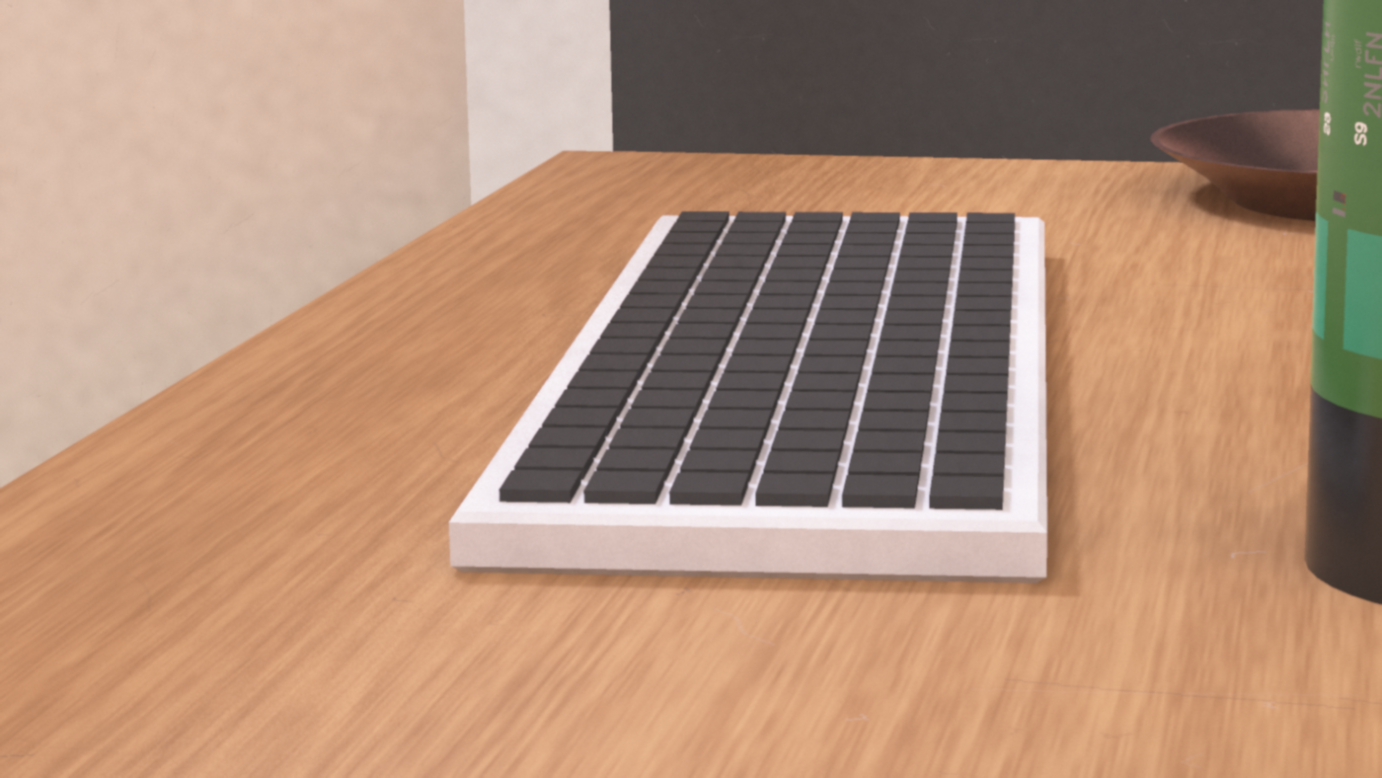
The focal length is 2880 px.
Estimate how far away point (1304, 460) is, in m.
0.713
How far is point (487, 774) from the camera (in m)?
0.518
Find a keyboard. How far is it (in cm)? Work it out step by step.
Location: (790, 409)
Opposite edges: (541, 388), (1045, 398)
Apparent size = sqrt((1045 - 541)**2 + (398 - 388)**2) = 504 px
True size ~ 12.8 cm
Distance from the camera = focal length * true size / apparent size = 2880 * 12.8 / 504 = 73.1 cm
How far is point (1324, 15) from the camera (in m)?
0.603
